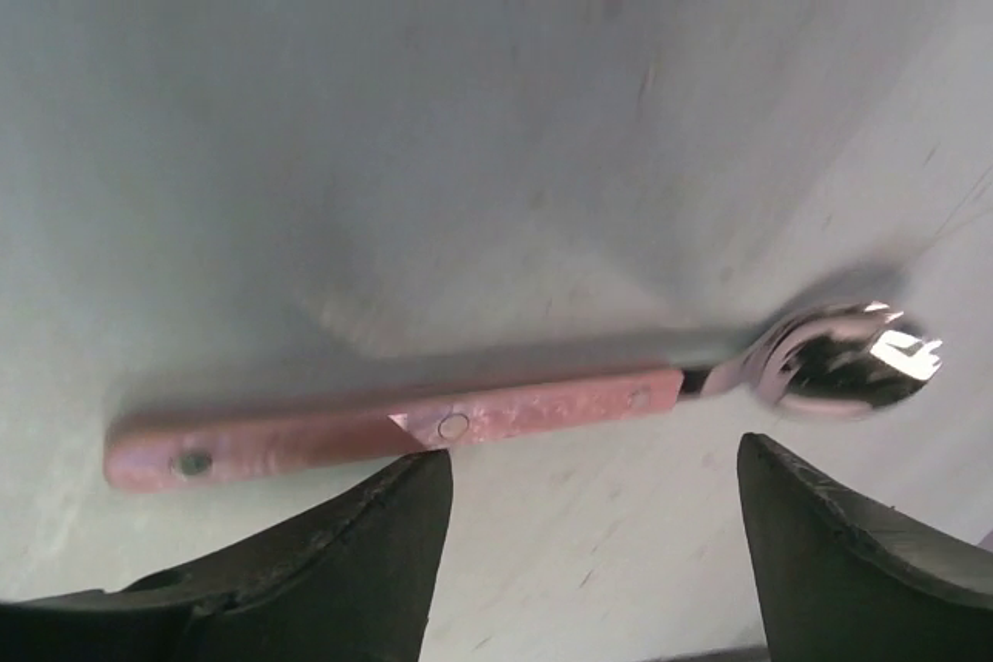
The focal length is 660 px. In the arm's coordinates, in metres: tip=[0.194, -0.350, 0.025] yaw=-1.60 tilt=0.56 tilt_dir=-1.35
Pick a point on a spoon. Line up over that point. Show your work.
Spoon: at (552, 405)
Going straight down, the gripper lands at: (558, 417)
Offset right in the image ≈ -0.001 m
Offset up in the image ≈ 0.004 m
Image right, in the arm's axes = (cos(yaw), sin(yaw)) = (cos(-1.60), sin(-1.60)) = (-0.029, -1.000)
Image up, in the arm's axes = (-sin(yaw), cos(yaw)) = (1.000, -0.029)
Move = offset right × image right + offset up × image up = -0.001 × (-0.029, -1.000) + 0.004 × (1.000, -0.029) = (0.004, 0.001) m
New position = tip + move = (0.194, -0.350) + (0.004, 0.001) = (0.198, -0.349) m
Length of the move = √(0.004² + 0.001²) = 0.004 m
Lined up before the move (within 0.02 m)? 0.004 < 0.02, so yes
